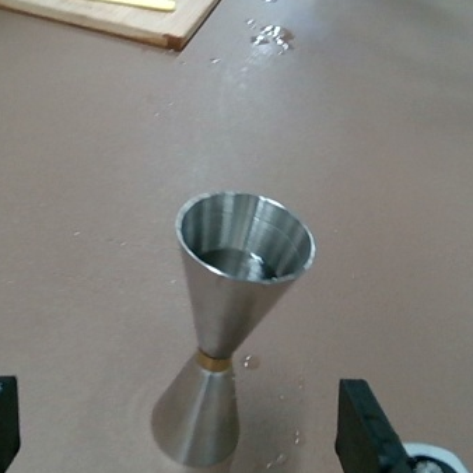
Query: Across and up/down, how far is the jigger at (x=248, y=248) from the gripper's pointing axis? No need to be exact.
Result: Move 2 cm right and 3 cm up.
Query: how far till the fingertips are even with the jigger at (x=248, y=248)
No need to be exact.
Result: The jigger at (x=248, y=248): 4 cm.
